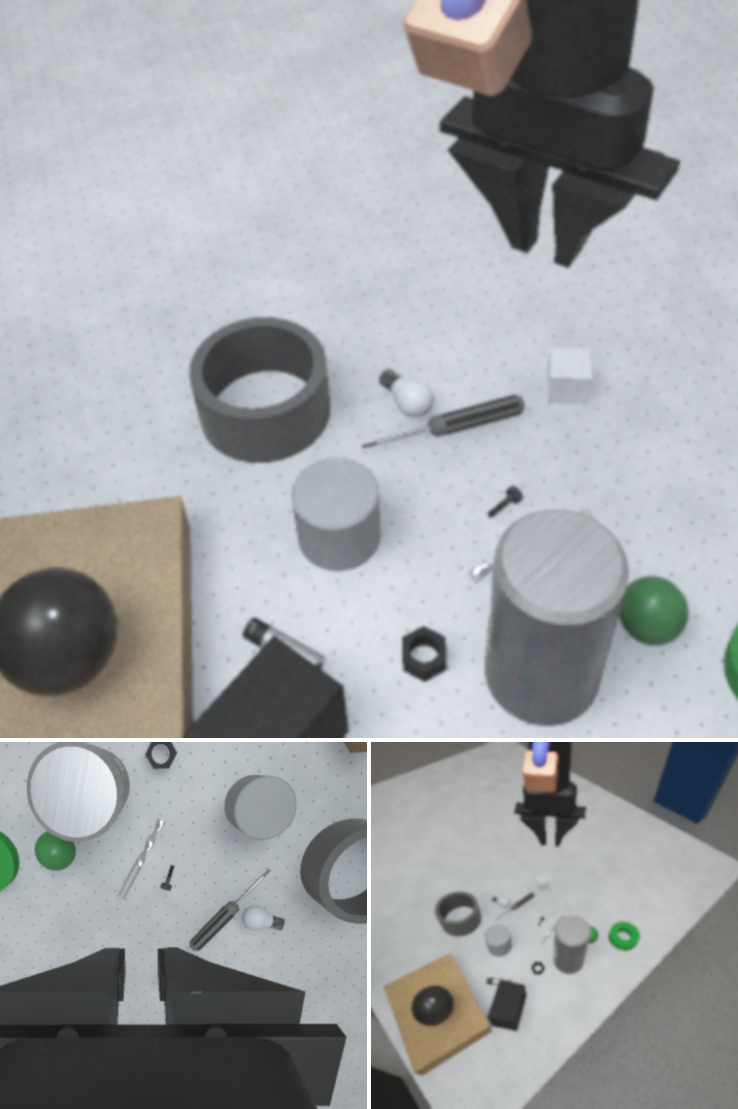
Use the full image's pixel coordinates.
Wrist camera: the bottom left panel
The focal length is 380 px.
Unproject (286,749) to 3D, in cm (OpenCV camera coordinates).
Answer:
(9.4, -16.4, 36.7)

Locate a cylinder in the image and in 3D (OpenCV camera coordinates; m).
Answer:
[260, 805], at (0.065, -0.103, 0.336)

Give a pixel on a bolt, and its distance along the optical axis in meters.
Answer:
[168, 880], 0.397 meters

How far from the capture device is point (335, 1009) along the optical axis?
0.49 m

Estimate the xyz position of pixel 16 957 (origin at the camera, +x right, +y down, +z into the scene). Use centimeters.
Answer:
(-19.5, 3.7, 42.5)

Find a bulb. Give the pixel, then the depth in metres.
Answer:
[260, 919], 0.404 metres

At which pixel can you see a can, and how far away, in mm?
(77, 790), 249 mm

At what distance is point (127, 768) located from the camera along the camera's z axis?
35.9 cm

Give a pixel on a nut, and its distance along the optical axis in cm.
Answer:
(169, 745), 34.3 cm

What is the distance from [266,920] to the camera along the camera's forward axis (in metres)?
0.41

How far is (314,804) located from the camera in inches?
15.35

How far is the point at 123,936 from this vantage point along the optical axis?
42.6 cm

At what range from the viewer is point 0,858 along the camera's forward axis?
361 mm

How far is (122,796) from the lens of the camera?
257mm

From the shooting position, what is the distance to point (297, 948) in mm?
452

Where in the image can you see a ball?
(54, 852)
